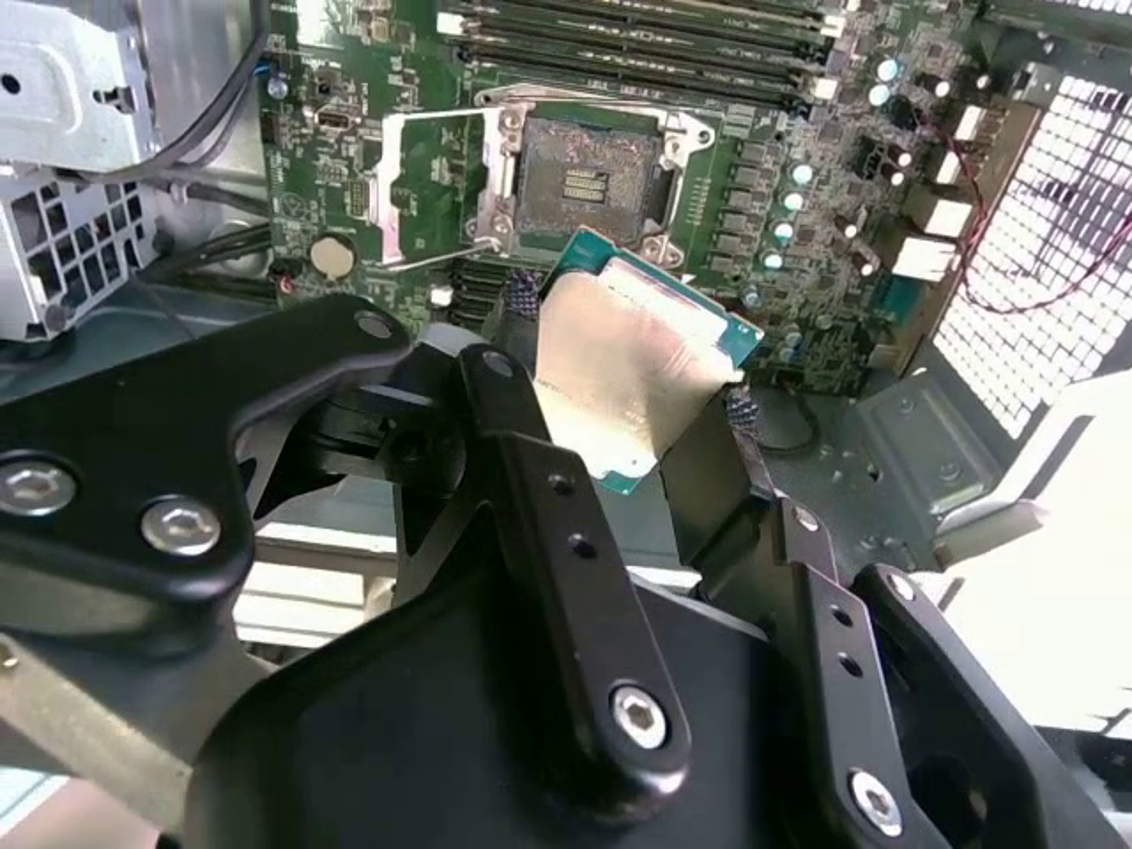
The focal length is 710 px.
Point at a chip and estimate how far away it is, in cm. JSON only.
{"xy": [584, 175], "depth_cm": 30.9}
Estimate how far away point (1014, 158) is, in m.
0.269
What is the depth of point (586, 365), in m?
0.145
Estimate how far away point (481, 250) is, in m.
0.329
